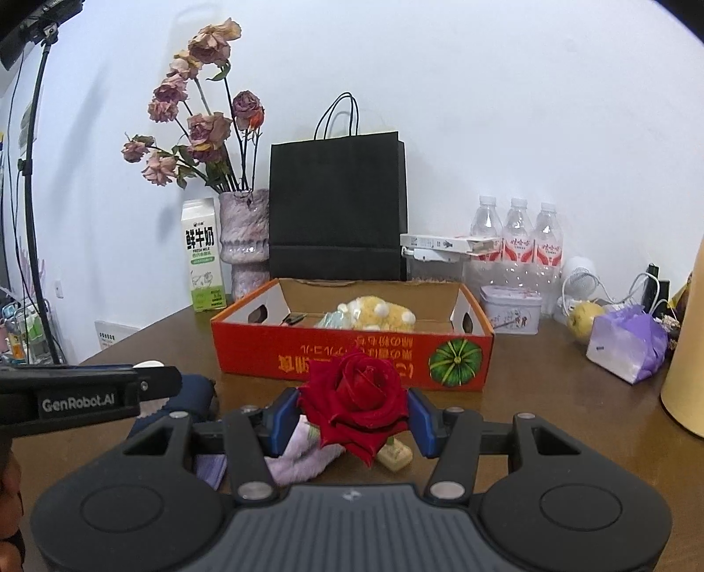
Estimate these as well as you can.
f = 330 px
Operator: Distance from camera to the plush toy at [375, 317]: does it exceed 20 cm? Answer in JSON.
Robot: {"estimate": true}
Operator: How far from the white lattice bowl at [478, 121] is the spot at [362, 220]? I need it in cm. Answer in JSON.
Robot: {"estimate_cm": null}
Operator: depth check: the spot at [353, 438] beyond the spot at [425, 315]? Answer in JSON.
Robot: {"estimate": false}
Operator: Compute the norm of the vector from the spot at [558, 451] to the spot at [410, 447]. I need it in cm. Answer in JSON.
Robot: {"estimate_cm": 21}
